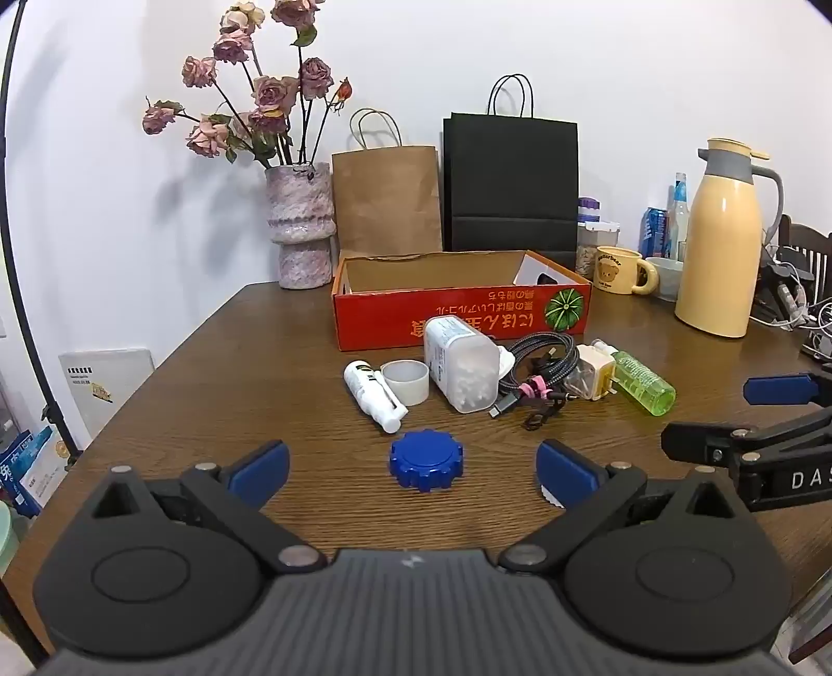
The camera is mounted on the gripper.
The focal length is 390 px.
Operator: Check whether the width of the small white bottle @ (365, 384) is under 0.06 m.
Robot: yes
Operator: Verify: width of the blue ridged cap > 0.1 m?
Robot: no
